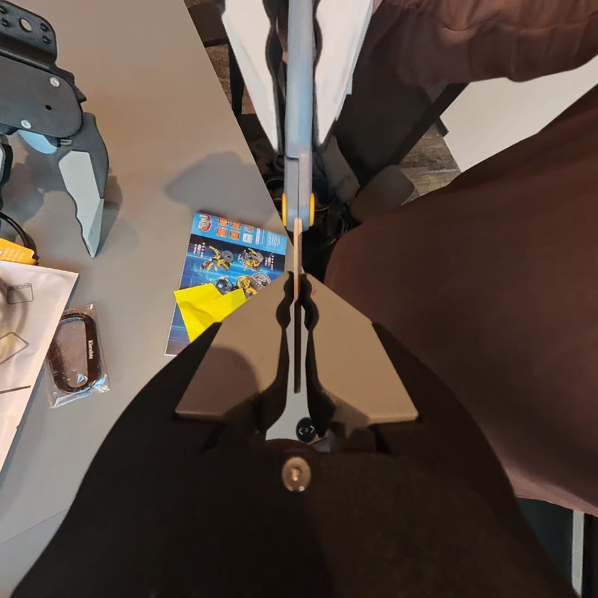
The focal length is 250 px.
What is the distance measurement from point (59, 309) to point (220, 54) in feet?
6.48

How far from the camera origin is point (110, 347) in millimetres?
255

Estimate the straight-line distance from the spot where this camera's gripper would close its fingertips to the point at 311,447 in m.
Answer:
0.31

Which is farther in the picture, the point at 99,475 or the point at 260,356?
the point at 260,356

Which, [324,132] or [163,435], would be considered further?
[324,132]

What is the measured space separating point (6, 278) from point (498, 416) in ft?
1.39

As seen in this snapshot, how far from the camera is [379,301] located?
0.29 meters

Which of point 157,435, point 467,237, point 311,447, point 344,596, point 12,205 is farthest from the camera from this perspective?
point 311,447

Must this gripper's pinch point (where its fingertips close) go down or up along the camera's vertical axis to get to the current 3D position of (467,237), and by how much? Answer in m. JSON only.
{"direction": "up", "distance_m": 0.038}

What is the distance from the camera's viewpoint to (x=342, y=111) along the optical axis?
69.4cm

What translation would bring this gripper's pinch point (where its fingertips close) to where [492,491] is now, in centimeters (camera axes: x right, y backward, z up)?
(4.0, 10.1, -5.4)

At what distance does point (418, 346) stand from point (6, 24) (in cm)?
42.5

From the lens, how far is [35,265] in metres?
0.25

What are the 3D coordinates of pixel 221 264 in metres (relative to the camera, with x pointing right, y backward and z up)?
(-0.099, -0.320, 0.044)

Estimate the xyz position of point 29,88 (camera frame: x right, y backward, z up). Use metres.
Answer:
(-0.216, -0.201, 0.169)

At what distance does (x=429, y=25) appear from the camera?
0.662 feet

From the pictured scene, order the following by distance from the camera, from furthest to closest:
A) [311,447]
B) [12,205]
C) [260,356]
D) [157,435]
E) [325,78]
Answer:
[311,447] → [12,205] → [325,78] → [260,356] → [157,435]

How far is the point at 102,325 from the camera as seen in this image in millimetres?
258

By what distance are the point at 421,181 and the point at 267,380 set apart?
2.29 metres

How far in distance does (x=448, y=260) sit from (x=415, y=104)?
2.085 ft

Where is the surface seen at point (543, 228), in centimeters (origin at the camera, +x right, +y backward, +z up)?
(16.8, -17.3, 4.8)

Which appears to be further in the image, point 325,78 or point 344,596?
point 325,78

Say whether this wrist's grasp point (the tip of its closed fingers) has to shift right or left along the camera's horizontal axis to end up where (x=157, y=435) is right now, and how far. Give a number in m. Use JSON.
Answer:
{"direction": "left", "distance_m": 0.033}

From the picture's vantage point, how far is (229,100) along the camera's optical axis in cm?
144.1

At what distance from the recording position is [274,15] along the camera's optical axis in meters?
0.12

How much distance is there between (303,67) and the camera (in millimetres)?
115

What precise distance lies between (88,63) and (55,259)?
294 millimetres
